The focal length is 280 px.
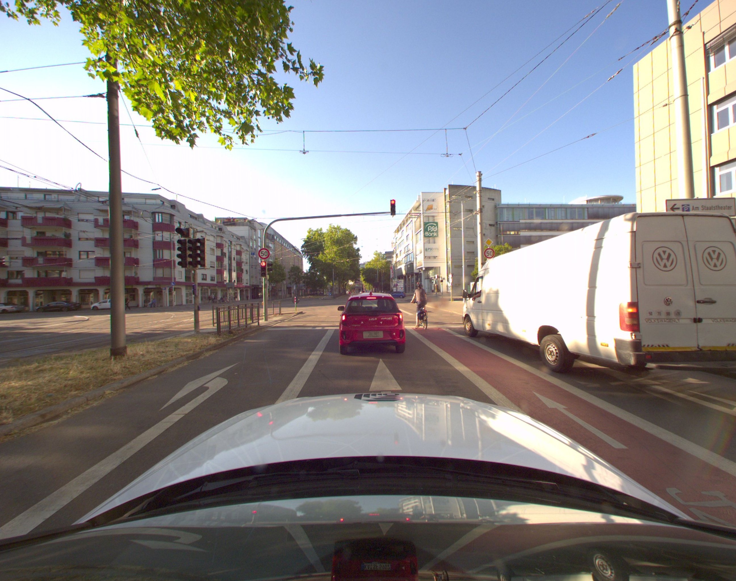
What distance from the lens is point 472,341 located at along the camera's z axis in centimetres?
818

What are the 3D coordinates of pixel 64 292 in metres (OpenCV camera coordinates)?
(-49.10, 0.59, 43.73)

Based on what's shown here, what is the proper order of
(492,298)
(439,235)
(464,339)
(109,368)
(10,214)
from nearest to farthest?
(109,368) < (492,298) < (464,339) < (10,214) < (439,235)

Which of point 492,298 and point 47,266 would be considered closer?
point 492,298

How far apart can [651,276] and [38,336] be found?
67.1 ft

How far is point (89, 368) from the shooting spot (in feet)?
16.4

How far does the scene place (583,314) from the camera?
4.45 metres

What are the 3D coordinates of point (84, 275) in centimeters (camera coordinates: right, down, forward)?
(-4241, -199, 4050)

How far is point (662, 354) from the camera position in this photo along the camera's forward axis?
3.73 metres

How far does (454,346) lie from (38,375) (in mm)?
8400

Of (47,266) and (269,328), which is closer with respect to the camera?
(269,328)

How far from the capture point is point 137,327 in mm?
14153

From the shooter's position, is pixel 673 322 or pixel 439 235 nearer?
pixel 673 322

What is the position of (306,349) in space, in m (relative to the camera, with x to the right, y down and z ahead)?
(-1.78, 1.59, 7.32)

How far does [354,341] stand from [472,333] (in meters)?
4.54

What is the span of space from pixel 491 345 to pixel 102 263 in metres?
52.9

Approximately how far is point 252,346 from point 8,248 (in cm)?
5727

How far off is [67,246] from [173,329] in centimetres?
4424

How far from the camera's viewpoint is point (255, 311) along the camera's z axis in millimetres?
11827

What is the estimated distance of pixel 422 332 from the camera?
1008cm

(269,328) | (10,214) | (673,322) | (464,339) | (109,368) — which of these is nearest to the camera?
(673,322)

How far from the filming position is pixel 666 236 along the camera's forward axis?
3.89 m

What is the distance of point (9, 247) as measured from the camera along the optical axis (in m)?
38.6
